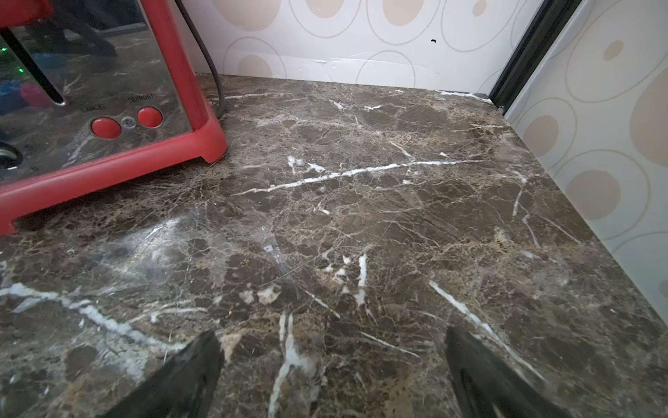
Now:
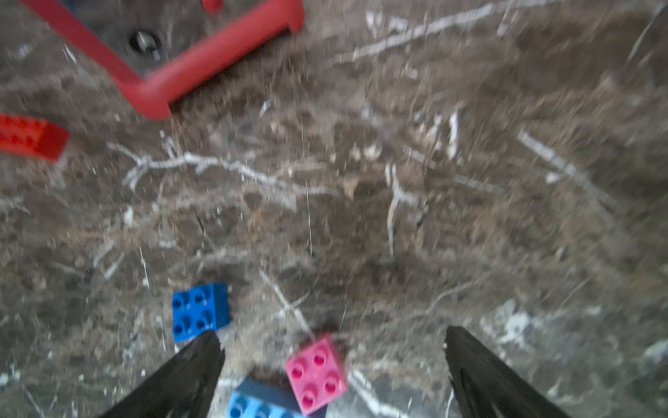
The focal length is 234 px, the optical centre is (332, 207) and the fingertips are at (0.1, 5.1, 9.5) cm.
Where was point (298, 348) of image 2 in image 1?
out of view
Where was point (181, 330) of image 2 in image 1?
out of view
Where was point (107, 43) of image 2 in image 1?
out of view
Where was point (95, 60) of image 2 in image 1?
out of view
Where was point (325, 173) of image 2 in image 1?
[201, 321]
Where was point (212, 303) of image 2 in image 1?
out of view
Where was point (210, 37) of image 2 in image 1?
[101, 159]
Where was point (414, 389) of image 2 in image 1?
out of view
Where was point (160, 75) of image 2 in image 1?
[13, 190]
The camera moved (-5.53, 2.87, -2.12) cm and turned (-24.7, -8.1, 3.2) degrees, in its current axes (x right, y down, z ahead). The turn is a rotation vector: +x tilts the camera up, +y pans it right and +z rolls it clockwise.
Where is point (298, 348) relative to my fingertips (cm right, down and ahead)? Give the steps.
Same point in image 1: out of view, so can't triangulate
Depth ≈ 17.6 cm
Right of the camera ≈ -2.6 cm
Down from the camera ≈ 9.8 cm
Offset = (right, down, depth) - fingertips = (-2.6, 9.8, 17.6) - (0.1, 5.1, 9.5) = (-2.7, 4.7, 8.1) cm
Between the fingers? no
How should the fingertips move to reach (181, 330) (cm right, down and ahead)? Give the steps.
Same point in image 1: out of view, so can't triangulate
Depth ≈ 16.2 cm
Right of the camera ≈ -10.5 cm
Down from the camera ≈ 7.9 cm
Offset = (right, down, depth) - fingertips = (-10.5, 7.9, 16.2) - (0.1, 5.1, 9.5) = (-10.6, 2.8, 6.7) cm
Between the fingers? no
